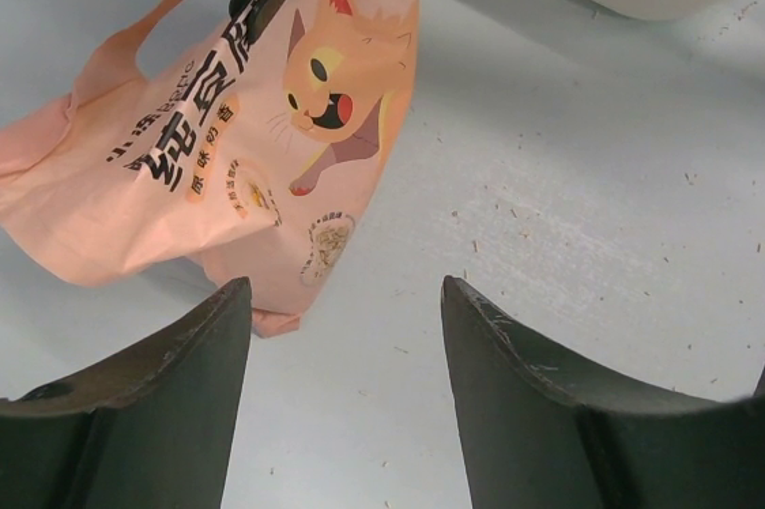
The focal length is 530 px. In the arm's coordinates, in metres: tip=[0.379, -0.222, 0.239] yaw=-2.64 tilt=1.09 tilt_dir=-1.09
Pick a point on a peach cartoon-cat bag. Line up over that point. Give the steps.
Peach cartoon-cat bag: pixel (238, 162)
Spot straight below the gripper: (341, 317)
Error right in the image ≈ -0.049 m
Error up in the image ≈ 0.069 m
Image right, in the arm's axes = (cos(yaw), sin(yaw)) = (cos(-2.64), sin(-2.64)) = (-0.877, -0.481)
Image up, in the arm's axes = (-sin(yaw), cos(yaw)) = (0.481, -0.877)
Move = error right * image right + error up * image up = -0.049 * (-0.877, -0.481) + 0.069 * (0.481, -0.877) = (0.076, -0.037) m
Target = tip + move = (0.379, -0.222) + (0.076, -0.037) = (0.455, -0.259) m
Distance to move = sqrt(0.076^2 + (-0.037)^2) = 0.085 m
Already lined up (within 0.02 m)? 0.085 >= 0.02, so no
